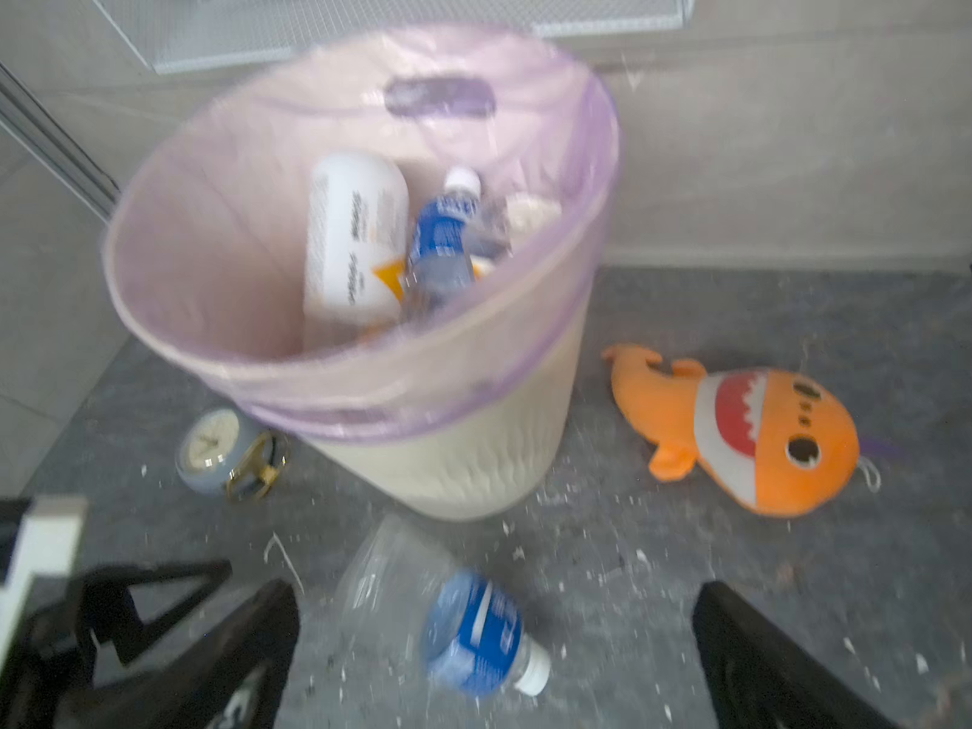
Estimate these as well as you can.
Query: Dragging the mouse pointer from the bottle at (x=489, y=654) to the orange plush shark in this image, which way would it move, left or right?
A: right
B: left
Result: A: right
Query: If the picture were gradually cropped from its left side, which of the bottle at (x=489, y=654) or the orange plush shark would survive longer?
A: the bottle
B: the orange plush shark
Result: B: the orange plush shark
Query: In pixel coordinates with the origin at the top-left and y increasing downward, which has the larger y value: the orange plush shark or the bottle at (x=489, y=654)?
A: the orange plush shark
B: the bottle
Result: B: the bottle
